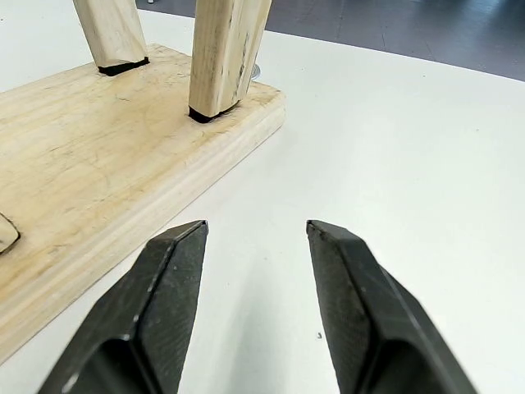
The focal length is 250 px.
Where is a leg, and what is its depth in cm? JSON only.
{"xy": [228, 25], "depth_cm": 13.1}
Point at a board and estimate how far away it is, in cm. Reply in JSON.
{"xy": [104, 155], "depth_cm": 14.1}
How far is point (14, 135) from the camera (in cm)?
14.9
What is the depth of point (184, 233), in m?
0.080
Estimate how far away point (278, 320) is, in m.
0.114
